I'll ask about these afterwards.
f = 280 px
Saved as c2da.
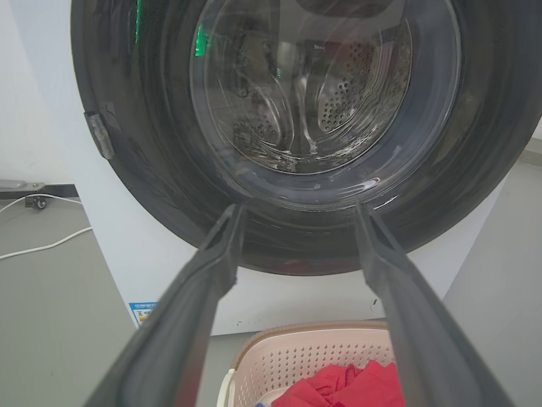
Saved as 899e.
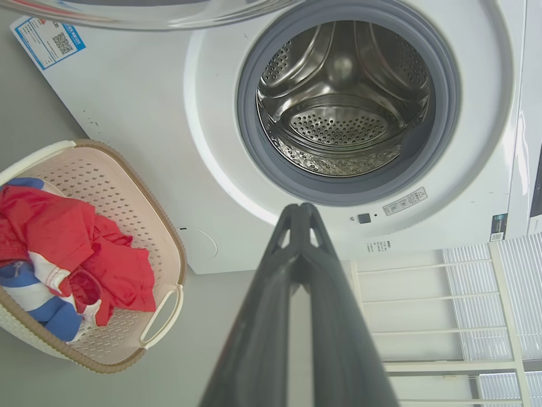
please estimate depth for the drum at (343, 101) 0.795 metres
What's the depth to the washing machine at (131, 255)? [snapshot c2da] 0.424 metres
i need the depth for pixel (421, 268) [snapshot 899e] 1.906 metres
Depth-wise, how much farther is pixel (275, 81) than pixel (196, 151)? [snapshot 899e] 0.271 metres
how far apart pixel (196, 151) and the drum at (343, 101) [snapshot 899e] 0.495 metres
